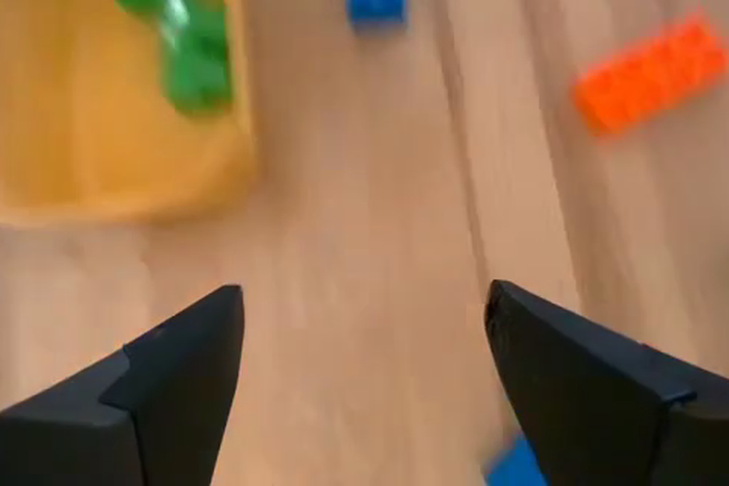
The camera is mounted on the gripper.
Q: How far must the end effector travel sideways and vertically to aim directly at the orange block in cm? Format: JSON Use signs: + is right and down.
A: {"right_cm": 16.6, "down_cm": -4.5}
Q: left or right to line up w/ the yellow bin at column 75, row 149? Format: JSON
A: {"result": "left"}
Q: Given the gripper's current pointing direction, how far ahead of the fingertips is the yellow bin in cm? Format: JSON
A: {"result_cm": 20.6}
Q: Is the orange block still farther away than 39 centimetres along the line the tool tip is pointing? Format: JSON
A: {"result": false}
